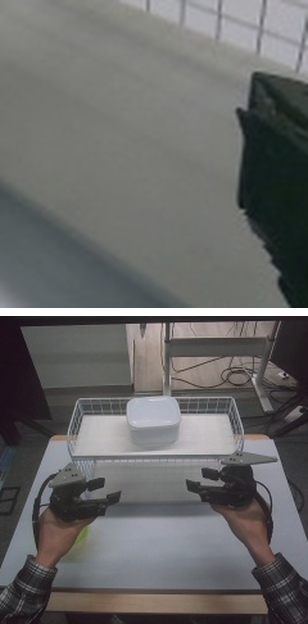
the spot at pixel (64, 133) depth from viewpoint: 35.1 cm
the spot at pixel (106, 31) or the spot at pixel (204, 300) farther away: The spot at pixel (106, 31)
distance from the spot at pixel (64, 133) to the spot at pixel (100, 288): 8.7 cm
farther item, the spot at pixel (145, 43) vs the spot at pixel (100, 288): The spot at pixel (145, 43)
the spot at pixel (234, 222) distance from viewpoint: 31.4 cm
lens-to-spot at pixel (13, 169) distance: 33.5 cm
